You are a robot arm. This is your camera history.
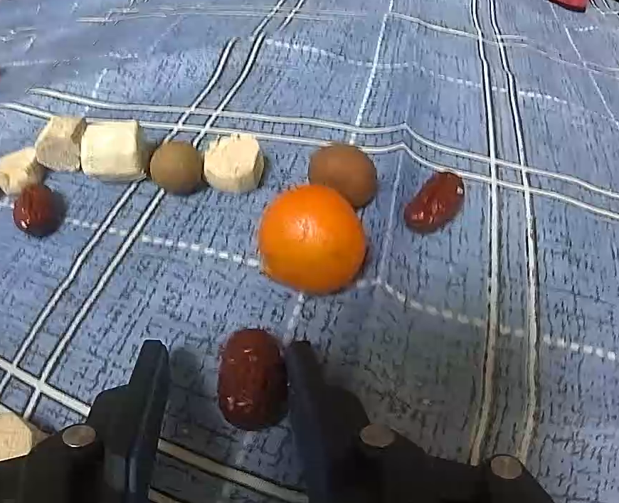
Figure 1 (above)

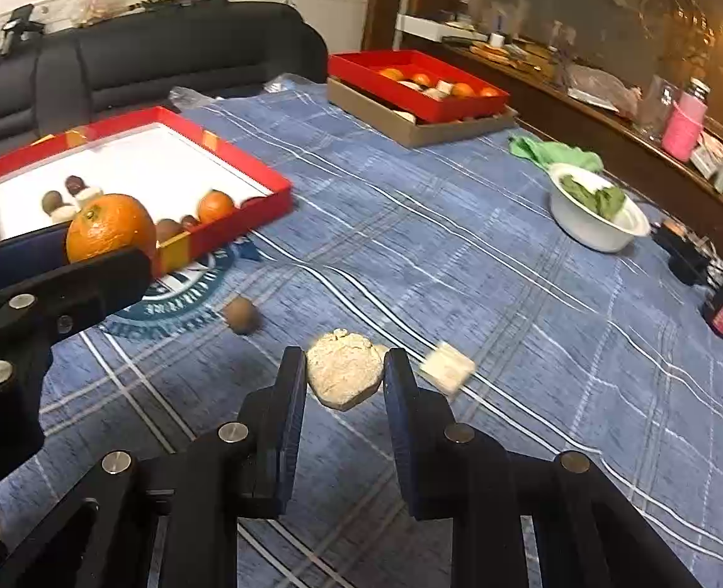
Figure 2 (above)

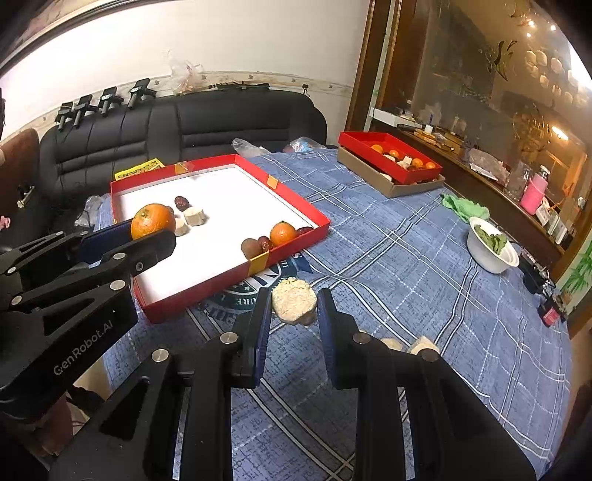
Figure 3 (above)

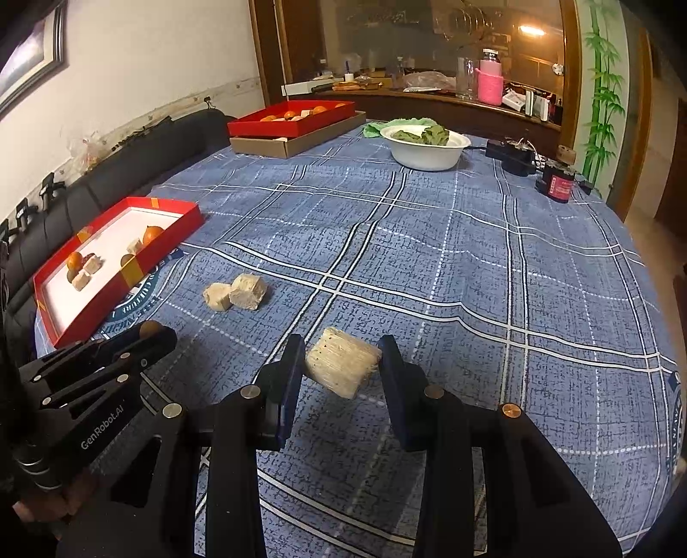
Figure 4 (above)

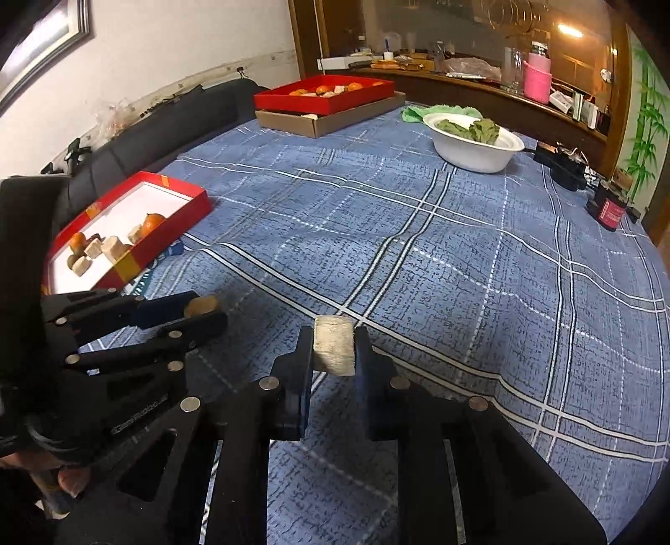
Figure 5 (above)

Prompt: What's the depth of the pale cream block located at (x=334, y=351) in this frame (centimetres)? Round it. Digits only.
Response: 10

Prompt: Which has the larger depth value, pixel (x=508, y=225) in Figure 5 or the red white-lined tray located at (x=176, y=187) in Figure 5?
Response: red white-lined tray located at (x=176, y=187) in Figure 5

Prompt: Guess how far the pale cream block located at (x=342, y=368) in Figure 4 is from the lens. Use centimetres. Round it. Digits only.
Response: 10

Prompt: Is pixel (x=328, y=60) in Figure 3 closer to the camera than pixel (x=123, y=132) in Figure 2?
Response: No.

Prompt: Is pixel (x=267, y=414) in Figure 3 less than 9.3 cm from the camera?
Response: No.

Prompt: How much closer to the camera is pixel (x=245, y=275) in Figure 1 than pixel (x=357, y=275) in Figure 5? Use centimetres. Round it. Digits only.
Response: 4

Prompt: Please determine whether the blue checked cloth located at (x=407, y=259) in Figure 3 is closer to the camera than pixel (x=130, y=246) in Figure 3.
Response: No.

